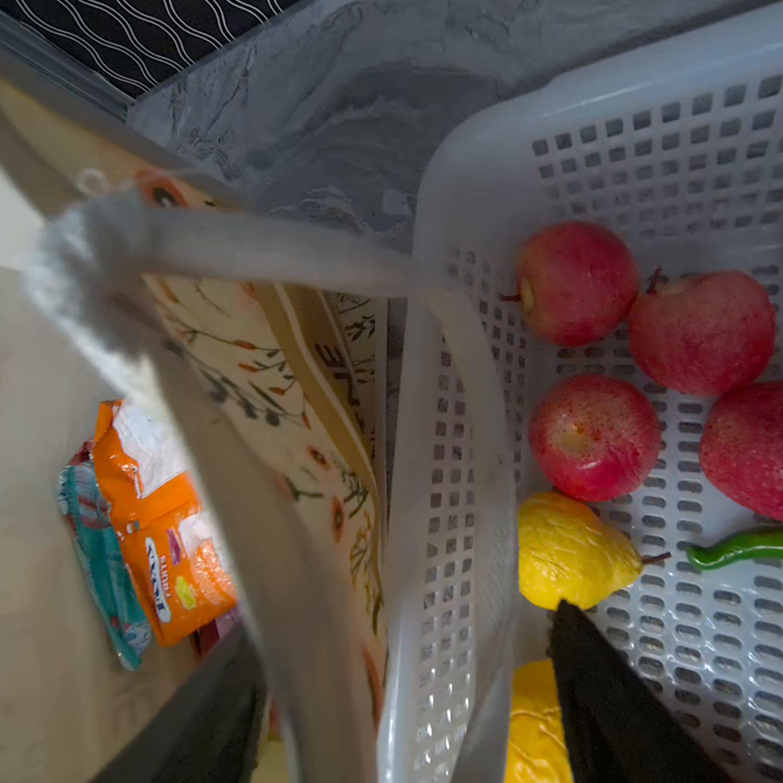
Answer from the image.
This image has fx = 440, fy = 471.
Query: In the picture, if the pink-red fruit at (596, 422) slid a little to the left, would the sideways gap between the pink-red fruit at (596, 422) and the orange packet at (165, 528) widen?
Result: no
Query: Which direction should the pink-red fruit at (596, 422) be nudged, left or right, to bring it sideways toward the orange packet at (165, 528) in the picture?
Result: left
